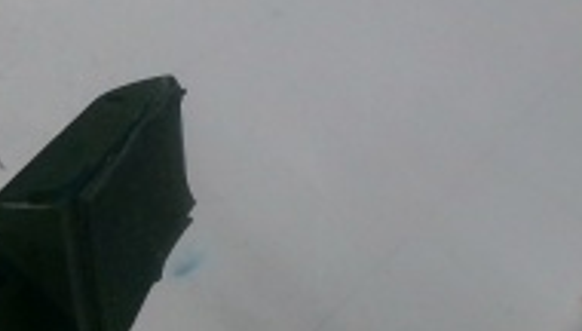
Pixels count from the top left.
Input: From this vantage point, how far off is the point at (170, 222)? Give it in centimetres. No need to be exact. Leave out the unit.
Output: 10
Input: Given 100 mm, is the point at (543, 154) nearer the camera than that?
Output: nope
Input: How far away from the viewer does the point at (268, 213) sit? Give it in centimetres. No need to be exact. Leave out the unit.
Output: 24
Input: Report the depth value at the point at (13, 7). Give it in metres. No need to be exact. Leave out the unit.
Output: 0.30
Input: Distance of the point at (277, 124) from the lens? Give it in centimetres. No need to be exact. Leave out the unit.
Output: 27
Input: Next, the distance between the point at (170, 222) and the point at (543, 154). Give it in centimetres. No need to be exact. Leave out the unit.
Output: 21
